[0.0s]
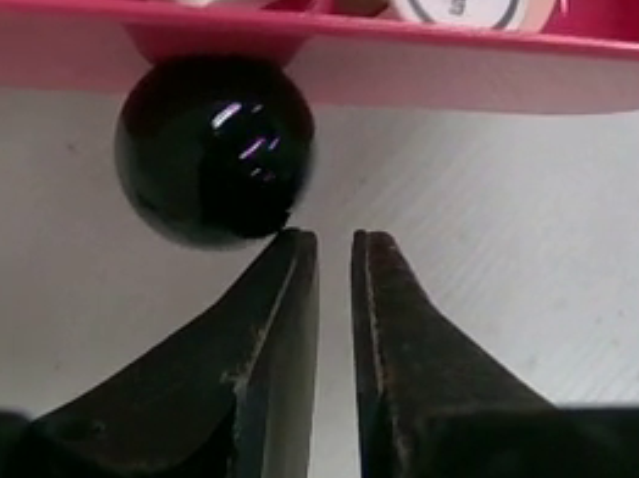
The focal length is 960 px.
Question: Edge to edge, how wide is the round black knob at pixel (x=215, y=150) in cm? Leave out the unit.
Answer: 2.9

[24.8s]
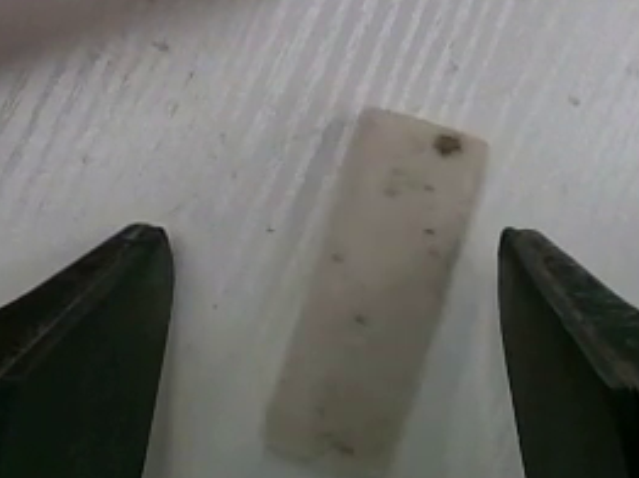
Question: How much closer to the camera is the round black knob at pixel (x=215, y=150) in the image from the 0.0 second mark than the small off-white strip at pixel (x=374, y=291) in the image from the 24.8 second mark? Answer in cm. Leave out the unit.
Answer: 2.3

